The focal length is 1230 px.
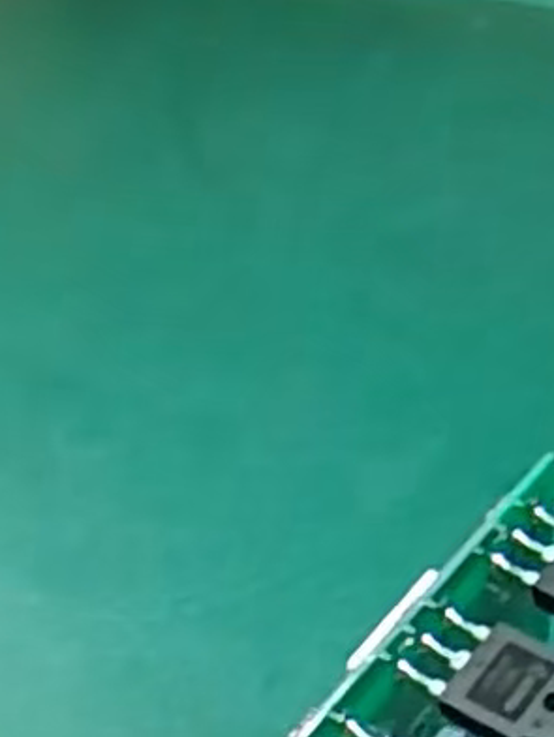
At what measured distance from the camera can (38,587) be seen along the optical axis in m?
0.36

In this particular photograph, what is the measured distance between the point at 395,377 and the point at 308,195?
12.7 centimetres

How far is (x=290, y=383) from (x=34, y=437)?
0.09 meters

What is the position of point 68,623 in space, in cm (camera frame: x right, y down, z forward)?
(-5.9, 7.3, 35.2)

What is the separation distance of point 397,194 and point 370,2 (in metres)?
0.16

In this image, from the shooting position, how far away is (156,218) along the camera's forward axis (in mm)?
511

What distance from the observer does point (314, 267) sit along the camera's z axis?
0.47 metres

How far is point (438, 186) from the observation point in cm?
50.4

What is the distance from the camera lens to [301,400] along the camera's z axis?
1.340ft

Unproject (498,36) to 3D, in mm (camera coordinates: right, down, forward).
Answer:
(104, -153, 586)

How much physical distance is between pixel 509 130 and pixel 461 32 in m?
0.08

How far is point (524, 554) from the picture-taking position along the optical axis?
0.19 meters

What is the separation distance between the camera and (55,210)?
20.77 inches

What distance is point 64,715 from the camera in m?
0.33

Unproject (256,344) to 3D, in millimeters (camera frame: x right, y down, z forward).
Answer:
(-7, -8, 435)

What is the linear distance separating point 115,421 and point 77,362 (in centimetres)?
3.7

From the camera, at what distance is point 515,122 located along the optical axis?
53.7 cm
